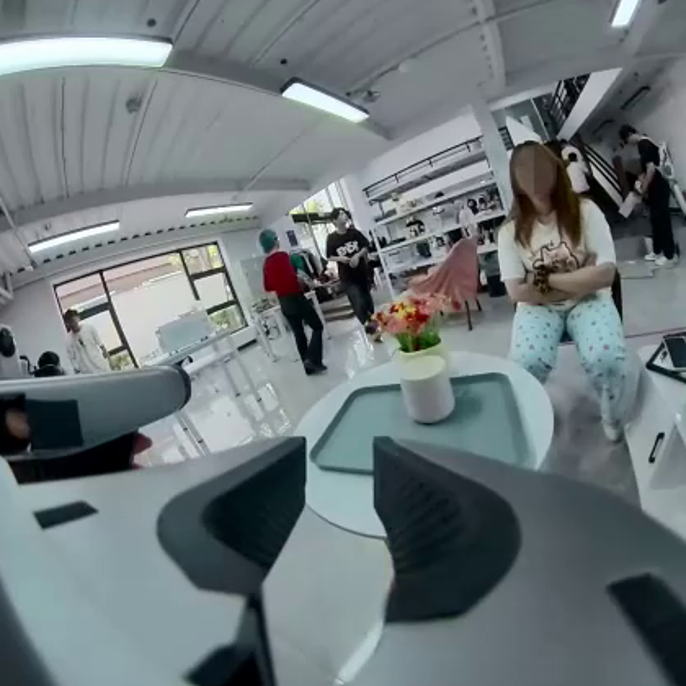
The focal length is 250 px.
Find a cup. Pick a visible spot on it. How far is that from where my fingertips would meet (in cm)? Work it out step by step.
Where the fingertips would meet: at (321, 432), depth ≈ 10.7 cm
Cup: at (428, 389), depth ≈ 36.5 cm
Forward = object depth - fingertip depth = 36.5 - 10.7 = 25.8 cm
Right of the fingertips ≈ 15.0 cm
Down from the fingertips ≈ 6.1 cm
Distance = √(forward² + right² + down²) = √(25.8² + 15.0² + 6.1²) = 30.5 cm
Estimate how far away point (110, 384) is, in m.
0.081
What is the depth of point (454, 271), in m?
2.133
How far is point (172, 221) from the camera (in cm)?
386.3
